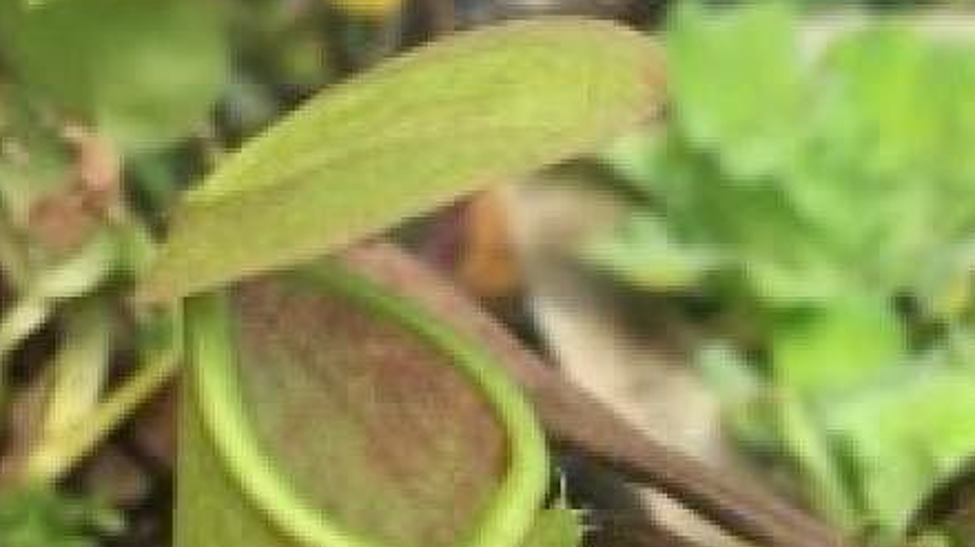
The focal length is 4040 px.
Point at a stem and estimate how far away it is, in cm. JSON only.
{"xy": [659, 459], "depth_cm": 48.6}
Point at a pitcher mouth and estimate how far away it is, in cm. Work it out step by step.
Pixel: (317, 519)
Edges: (187, 333), (524, 539)
Size in pixels = sqrt((524 - 187)^2 + (539 - 333)^2) = 395 px
Real size: about 4.0 cm
Depth = focal length * real size / size in pixels = 4040 * 4.0 / 395 = 40.9 cm
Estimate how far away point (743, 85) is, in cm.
80.7
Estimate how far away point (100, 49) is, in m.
0.574
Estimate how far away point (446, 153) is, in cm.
38.9
